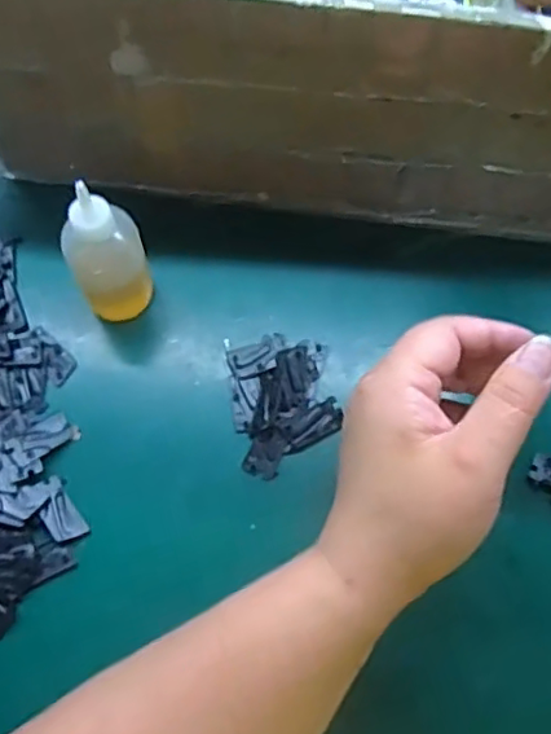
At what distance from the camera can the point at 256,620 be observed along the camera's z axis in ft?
0.974

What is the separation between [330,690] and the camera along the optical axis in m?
0.305

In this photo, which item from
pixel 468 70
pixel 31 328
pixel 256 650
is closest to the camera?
pixel 256 650

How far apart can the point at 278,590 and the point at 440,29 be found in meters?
0.244

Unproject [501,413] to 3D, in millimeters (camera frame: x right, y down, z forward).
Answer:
(87, 18, 282)

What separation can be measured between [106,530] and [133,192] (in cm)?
20.1

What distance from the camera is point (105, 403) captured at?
0.405 metres

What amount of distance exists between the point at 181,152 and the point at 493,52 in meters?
0.182

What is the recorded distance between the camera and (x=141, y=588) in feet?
1.217

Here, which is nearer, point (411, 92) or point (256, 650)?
point (256, 650)

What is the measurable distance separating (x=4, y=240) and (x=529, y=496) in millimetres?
329

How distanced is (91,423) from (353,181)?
200mm

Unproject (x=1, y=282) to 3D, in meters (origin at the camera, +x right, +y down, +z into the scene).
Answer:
(-0.155, -0.048, 0.419)

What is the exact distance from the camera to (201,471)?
0.392 m

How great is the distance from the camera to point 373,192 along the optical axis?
0.420m

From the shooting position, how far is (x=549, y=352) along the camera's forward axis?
0.951ft

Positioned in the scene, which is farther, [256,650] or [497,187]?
[497,187]

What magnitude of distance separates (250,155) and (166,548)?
0.219 metres

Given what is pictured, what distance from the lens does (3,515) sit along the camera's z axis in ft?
1.222

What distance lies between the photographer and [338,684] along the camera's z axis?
1.003 feet

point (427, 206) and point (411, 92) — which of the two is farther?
point (427, 206)

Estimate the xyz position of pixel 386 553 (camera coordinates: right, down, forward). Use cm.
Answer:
(4.2, 7.0, 28.2)

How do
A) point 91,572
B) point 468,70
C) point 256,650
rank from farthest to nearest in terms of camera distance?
point 91,572 > point 468,70 > point 256,650
